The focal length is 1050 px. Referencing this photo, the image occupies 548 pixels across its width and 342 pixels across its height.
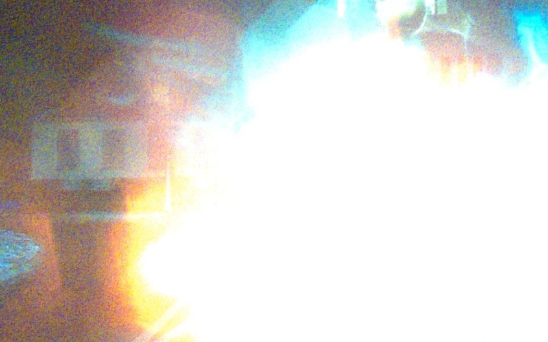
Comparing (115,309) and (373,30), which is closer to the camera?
(115,309)

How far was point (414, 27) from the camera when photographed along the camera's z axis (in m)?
48.9

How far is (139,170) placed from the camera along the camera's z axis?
166 feet

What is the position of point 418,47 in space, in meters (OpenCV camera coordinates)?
(6.76, -5.53, 48.70)

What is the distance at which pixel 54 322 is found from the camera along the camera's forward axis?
11.2 metres

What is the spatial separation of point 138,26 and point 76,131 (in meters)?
21.4

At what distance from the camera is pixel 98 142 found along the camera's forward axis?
5127 cm

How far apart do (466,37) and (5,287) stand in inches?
1437

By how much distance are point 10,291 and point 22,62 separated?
186ft

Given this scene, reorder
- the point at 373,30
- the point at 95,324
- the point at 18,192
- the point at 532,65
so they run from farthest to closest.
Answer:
the point at 18,192, the point at 373,30, the point at 532,65, the point at 95,324

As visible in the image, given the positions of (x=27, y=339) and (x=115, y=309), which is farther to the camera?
(x=115, y=309)

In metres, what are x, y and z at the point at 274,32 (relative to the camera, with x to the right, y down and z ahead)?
(0.06, -6.35, 50.65)

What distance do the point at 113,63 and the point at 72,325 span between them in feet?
196

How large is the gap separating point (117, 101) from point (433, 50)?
81.4 feet

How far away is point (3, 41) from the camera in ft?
227

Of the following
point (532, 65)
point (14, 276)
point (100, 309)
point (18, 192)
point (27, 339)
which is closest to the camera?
point (27, 339)

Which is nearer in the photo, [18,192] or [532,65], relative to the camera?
[532,65]

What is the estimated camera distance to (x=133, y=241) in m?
50.8

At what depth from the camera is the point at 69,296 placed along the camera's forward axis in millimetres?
13246

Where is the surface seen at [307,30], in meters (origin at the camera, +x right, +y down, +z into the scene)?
(1.62, -6.44, 50.17)

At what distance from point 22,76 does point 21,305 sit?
5753 centimetres

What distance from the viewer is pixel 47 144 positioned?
170 ft

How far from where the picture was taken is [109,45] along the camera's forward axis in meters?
71.0
